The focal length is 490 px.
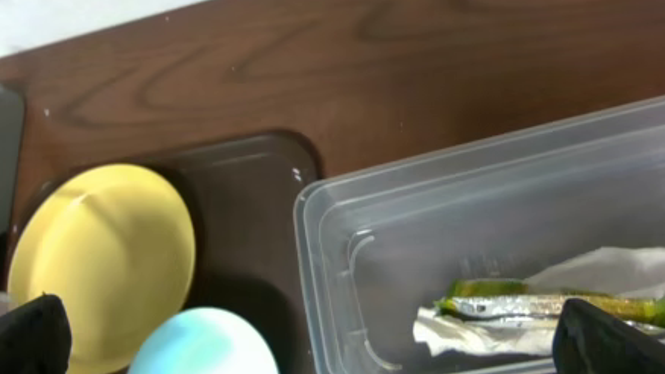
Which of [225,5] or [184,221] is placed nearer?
[184,221]

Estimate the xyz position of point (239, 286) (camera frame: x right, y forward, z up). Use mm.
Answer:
(-79, 414, -83)

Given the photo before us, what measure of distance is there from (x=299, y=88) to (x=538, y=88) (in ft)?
0.689

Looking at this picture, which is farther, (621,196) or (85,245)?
(85,245)

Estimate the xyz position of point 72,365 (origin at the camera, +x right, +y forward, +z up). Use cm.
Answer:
(-21.8, 40.6, -14.9)

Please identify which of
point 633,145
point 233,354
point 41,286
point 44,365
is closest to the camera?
point 44,365

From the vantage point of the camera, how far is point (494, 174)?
1.191ft

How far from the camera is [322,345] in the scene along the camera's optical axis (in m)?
0.280

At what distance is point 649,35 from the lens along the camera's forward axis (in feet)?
1.363

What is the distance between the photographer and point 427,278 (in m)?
0.381

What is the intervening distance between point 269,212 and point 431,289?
0.491 ft

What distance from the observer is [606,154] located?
35.8cm

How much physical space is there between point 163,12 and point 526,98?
39.0 centimetres

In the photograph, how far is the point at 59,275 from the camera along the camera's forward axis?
0.447 meters

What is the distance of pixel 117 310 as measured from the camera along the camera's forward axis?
1.392ft

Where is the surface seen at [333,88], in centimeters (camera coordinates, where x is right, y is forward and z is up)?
(0.0, 46.0, 9.2)

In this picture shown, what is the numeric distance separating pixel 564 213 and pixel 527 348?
107 mm

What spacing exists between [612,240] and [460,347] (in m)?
0.135

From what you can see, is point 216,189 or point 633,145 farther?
point 216,189

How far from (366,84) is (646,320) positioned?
276mm

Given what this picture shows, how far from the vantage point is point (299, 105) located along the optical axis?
1.514ft

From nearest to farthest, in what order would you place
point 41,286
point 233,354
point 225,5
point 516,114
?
point 233,354, point 516,114, point 41,286, point 225,5

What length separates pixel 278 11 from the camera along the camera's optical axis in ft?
1.652
